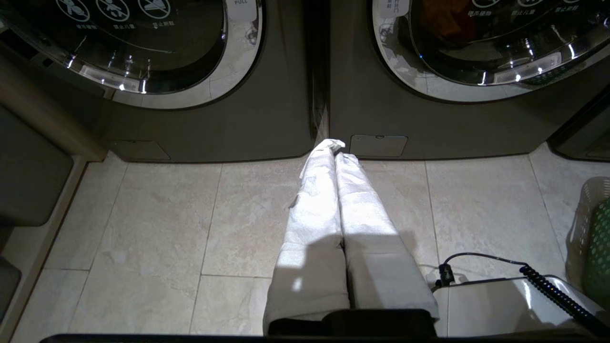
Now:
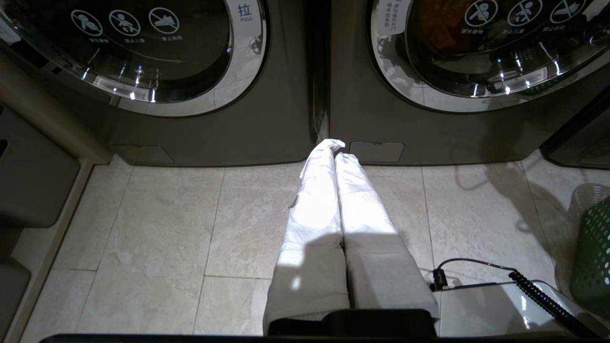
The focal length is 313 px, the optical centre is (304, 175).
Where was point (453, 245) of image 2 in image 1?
[459, 241]
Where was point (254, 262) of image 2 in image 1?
[253, 260]
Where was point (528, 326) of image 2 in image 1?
[540, 323]
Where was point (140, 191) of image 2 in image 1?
[135, 188]
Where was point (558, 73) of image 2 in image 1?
[573, 57]
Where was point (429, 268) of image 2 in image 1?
[434, 265]
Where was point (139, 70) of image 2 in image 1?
[129, 60]
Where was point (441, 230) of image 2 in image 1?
[446, 226]
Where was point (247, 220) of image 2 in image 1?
[245, 217]
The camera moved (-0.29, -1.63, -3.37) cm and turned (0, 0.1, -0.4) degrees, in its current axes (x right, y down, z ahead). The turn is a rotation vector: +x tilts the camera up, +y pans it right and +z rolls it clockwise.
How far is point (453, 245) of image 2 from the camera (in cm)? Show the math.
Match in image 1: (459, 241)
Lens distortion: small
Without the rotation = (459, 241) rotated by (0, -0.1, 0.4) degrees = (458, 242)
Parallax in x = 458 - 453 = 5 px, too small to triangulate
Depth ~ 93.5 cm
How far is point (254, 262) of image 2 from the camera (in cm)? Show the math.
Match in image 1: (253, 260)
Lens distortion: small
Without the rotation = (253, 260) rotated by (0, -0.1, 0.4) degrees = (252, 260)
Parallax in x = 252 - 254 = -2 px, too small to triangulate
Depth ~ 95.1 cm
